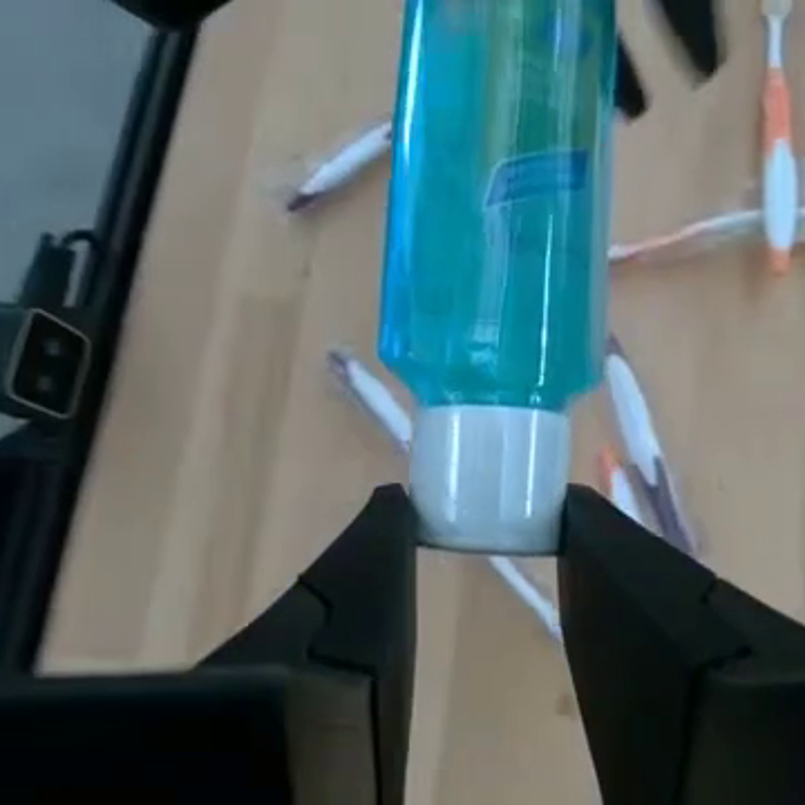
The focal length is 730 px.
Sorting by position in the frame with the lowest in the image listed first, which of the white cap seen at x=488, y=470 or the bottle seen at x=499, y=197 comes first? -> the white cap
If the gripper ignored the item closer to the image's bottom edge, which of the white cap seen at x=488, y=470 or the bottle seen at x=499, y=197 would it pick? -> the bottle
